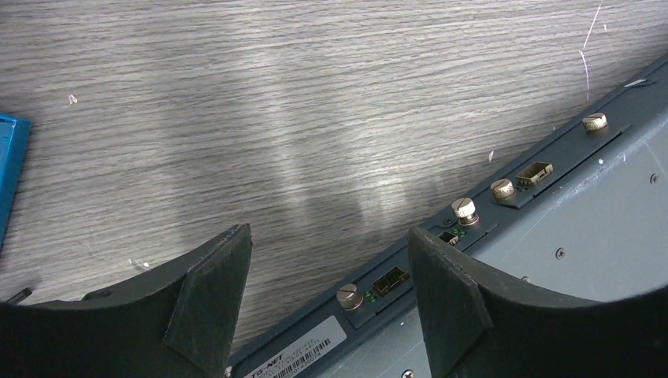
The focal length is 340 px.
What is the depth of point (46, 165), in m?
0.130
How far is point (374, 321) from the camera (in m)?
0.139
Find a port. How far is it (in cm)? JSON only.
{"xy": [395, 277], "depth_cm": 15.4}
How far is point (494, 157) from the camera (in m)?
0.193
